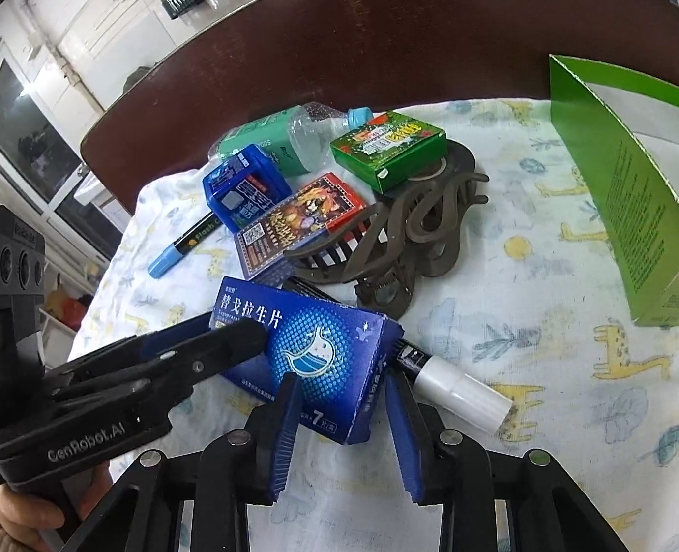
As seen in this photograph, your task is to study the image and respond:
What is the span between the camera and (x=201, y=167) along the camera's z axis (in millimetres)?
302

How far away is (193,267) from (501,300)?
23.5 centimetres

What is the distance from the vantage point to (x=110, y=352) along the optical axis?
13.2 cm

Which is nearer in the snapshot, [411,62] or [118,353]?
[118,353]

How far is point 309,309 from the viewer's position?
0.13m

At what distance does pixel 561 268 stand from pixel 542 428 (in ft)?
0.27

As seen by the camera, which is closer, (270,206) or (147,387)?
(147,387)

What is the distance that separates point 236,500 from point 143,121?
15.15 inches

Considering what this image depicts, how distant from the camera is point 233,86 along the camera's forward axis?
9.39 inches

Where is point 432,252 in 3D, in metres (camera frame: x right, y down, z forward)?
(0.047, -0.012, 0.148)

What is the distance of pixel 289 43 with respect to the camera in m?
0.20

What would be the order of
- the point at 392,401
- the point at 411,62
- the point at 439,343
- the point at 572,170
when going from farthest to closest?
1. the point at 411,62
2. the point at 572,170
3. the point at 439,343
4. the point at 392,401

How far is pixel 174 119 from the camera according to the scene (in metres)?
0.27

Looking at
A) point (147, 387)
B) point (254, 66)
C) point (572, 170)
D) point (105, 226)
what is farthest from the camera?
point (105, 226)

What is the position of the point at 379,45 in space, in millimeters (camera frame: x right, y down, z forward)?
(31, -189, 193)

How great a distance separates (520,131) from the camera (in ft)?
0.66

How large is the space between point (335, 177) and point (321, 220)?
0.04m

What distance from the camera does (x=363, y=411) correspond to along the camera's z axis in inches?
4.27

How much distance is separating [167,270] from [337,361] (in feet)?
0.74

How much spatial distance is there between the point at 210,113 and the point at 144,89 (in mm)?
94

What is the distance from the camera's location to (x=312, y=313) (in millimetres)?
128

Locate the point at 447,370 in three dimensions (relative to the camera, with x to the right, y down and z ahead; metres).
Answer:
(0.042, 0.037, 0.110)
